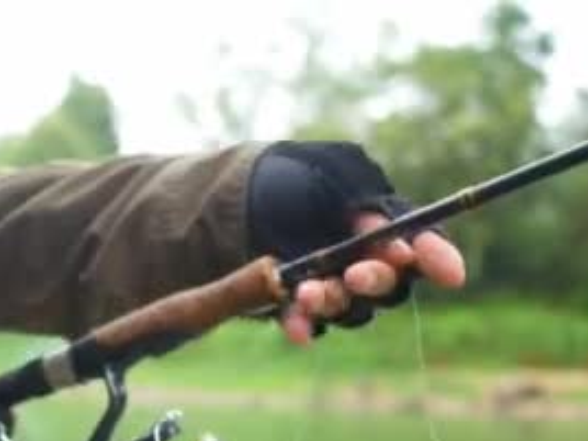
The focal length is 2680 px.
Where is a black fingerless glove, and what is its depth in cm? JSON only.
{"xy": [321, 207], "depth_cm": 186.8}
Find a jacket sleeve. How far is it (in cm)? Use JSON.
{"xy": [25, 229], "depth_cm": 196.1}
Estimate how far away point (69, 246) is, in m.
1.953
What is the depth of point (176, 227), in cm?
190.0
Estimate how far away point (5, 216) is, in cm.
197.3
